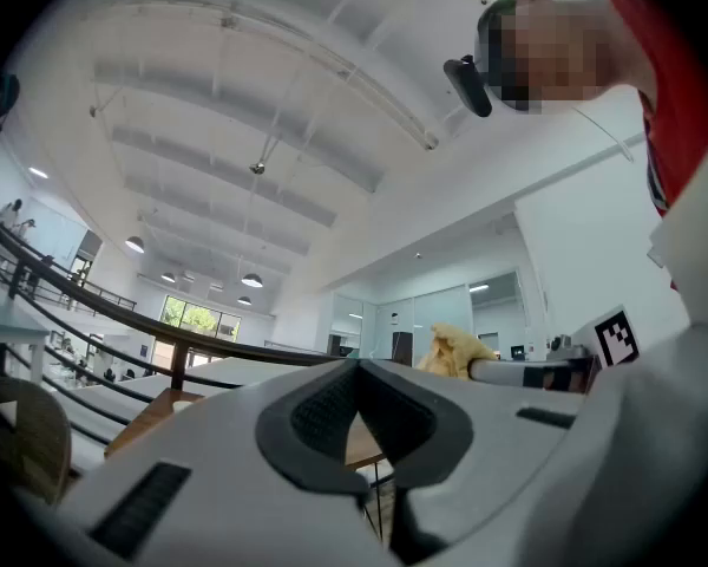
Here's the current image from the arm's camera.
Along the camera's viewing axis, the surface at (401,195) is 2.33 metres out.
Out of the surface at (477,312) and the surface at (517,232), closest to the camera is the surface at (517,232).
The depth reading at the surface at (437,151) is 1.96 metres.
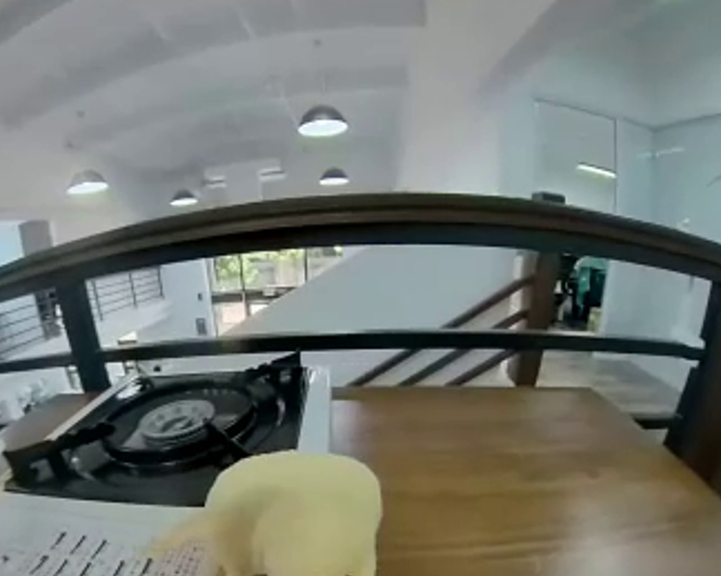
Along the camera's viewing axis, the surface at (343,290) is 2.26 metres out.
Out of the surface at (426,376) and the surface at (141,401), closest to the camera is the surface at (141,401).
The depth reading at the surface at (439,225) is 0.56 metres.
